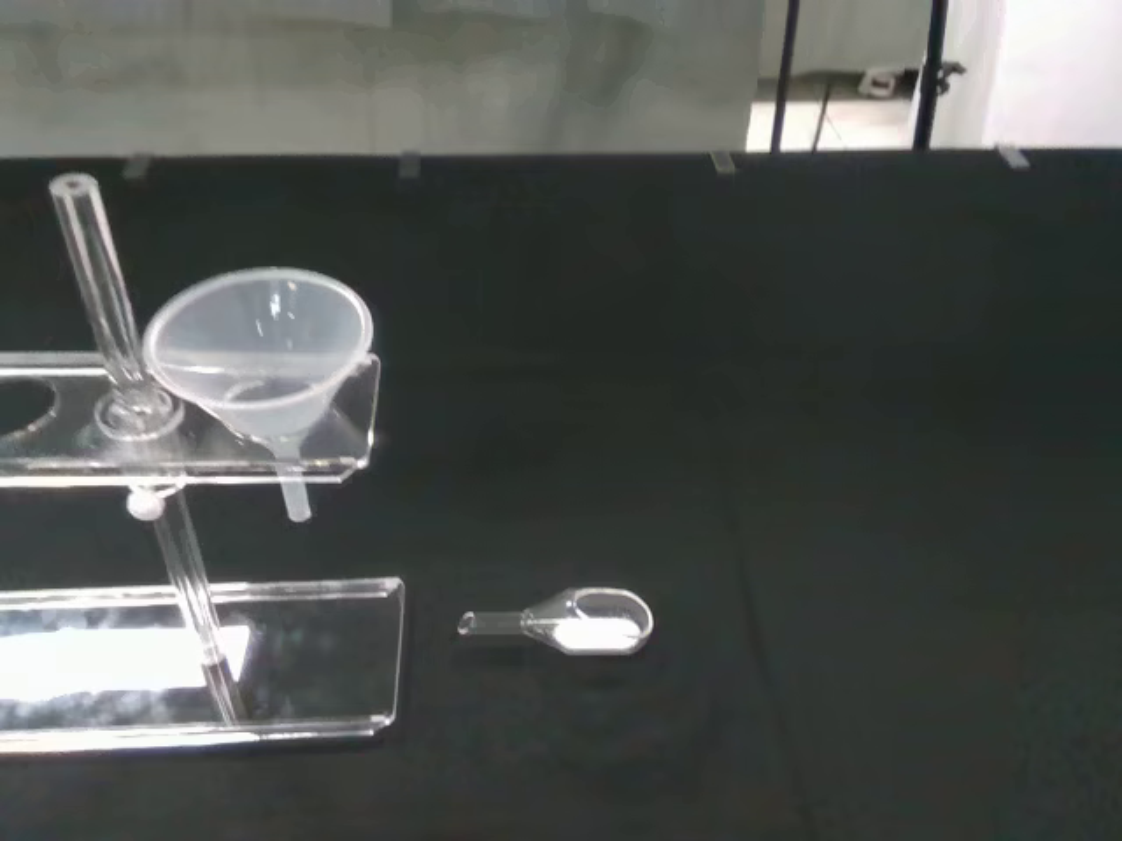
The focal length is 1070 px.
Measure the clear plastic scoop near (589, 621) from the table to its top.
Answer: 2.0 centimeters
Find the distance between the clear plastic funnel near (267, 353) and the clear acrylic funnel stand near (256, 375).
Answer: 1.3 centimeters
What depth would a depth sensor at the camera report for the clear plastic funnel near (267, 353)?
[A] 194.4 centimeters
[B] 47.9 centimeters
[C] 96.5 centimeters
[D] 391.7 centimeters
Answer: B
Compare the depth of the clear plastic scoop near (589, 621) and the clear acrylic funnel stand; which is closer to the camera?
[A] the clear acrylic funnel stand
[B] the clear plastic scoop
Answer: A
